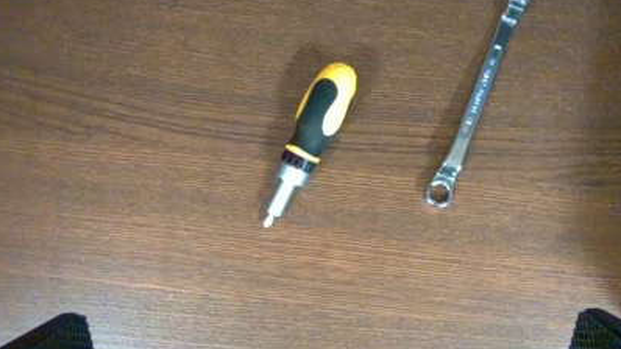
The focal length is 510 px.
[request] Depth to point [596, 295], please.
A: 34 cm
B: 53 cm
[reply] A
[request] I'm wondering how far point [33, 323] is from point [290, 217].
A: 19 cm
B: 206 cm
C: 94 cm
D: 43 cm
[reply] A
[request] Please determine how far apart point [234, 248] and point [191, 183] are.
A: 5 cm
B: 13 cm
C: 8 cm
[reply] A
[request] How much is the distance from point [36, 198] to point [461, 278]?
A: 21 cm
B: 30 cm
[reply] B
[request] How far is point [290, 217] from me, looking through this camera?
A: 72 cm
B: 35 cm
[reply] B
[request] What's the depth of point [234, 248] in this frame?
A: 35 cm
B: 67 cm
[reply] A
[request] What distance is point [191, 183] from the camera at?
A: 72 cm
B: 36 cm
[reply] B
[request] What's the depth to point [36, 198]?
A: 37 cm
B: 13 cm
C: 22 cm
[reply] A
